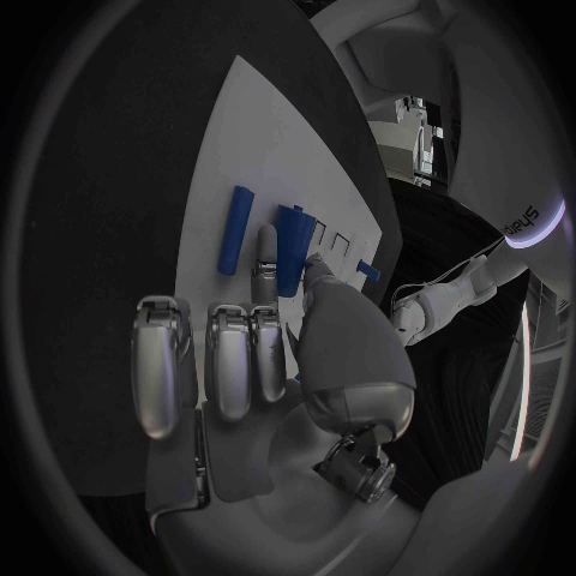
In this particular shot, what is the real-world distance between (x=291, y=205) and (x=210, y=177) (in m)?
0.075

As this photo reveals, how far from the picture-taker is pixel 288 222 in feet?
0.391

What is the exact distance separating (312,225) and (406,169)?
1.536 metres

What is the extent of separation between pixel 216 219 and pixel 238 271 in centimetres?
4.1

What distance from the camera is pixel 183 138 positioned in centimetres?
7.2

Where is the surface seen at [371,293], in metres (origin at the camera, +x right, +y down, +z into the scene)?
(0.273, 0.015, 0.457)

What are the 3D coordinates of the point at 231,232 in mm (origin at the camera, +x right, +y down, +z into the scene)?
(-35, -30, 103)

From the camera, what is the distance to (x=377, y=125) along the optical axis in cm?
96.7

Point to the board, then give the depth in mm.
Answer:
(216, 156), 87 mm

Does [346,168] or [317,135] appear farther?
[346,168]

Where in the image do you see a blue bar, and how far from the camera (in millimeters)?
(288, 246), 124 millimeters

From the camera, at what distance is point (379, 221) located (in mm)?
306

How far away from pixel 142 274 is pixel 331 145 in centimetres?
19.8

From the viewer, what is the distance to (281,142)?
0.362 feet

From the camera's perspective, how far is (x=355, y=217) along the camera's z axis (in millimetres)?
226

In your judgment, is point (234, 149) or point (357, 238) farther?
point (357, 238)

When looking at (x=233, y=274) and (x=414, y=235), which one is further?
(x=414, y=235)

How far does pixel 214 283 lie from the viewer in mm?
122

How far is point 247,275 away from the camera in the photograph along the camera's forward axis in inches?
5.55
